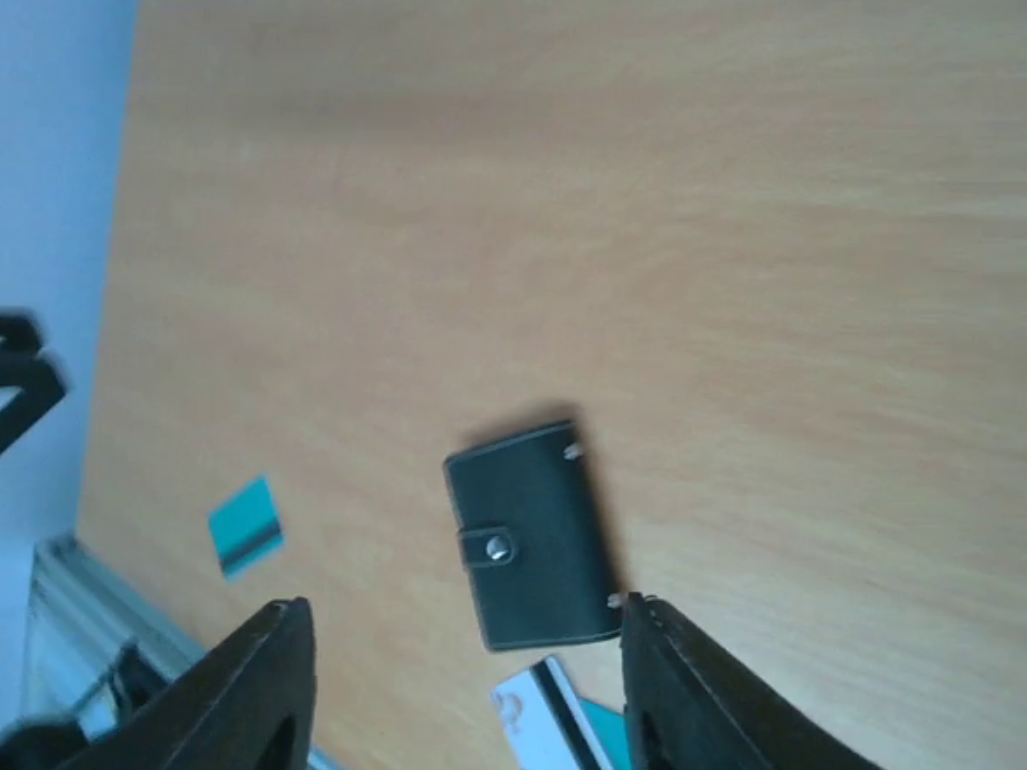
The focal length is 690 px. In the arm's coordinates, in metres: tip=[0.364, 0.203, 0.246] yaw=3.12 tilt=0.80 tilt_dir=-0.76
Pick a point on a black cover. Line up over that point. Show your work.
Black cover: at (521, 488)
Where the gripper would land: (467, 634)
Offset right in the picture ≈ -0.131 m, ignoring height (the point only appears right of the landing spot because of the viewpoint)
Offset up in the picture ≈ -0.002 m
Picture right, in the arm's axes = (cos(yaw), sin(yaw)) = (cos(3.12), sin(3.12)) = (-1.000, 0.022)
Picture up, in the arm's axes = (-sin(yaw), cos(yaw)) = (-0.022, -1.000)
Move = offset right × picture right + offset up × picture up = -0.131 × (-1.000, 0.022) + (-0.002) × (-0.022, -1.000) = (0.131, -0.001) m
Goal = tip + move = (0.364, 0.203) + (0.131, -0.001) = (0.495, 0.202) m
Length of the move = √(0.131² + (-0.001)²) = 0.131 m
Lined up before moving (within 0.02 m)? 0.131 ≥ 0.02, so no
